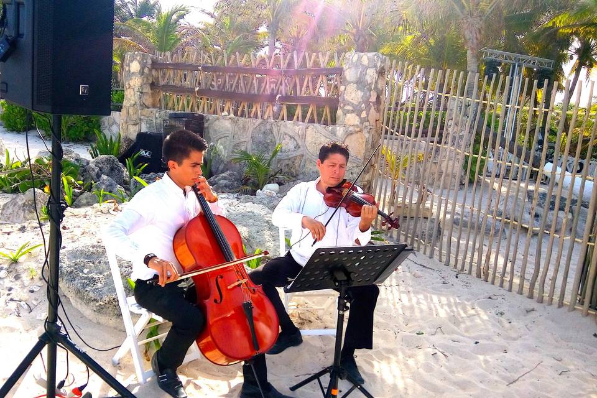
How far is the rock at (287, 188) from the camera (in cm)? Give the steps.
Opposite edges: (278, 193), (303, 180)
True size ≈ 39.9 cm
Apparent size = sqrt((303 - 278)^2 + (193 - 180)^2) = 28 px
Focal length ≈ 480 px
Depth = focal length * true size / apparent size = 480 * 39.9 / 28 = 684.0 cm
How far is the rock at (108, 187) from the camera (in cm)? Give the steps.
Opposite edges: (94, 185), (127, 195)
True size ≈ 43.1 cm
Apparent size = sqrt((127 - 94)^2 + (195 - 185)^2) = 34 px
Depth = focal length * true size / apparent size = 480 * 43.1 / 34 = 608.5 cm
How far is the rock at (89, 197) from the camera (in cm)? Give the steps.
Opposite edges: (72, 203), (102, 196)
True size ≈ 35.6 cm
Apparent size = sqrt((102 - 72)^2 + (203 - 196)^2) = 31 px
Depth = focal length * true size / apparent size = 480 * 35.6 / 31 = 551.2 cm
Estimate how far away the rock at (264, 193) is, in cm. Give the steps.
Opposite edges: (255, 193), (276, 193)
True size ≈ 28.0 cm
Apparent size = 276 - 255 = 21 px
Depth = focal length * true size / apparent size = 480 * 28.0 / 21 = 640.0 cm
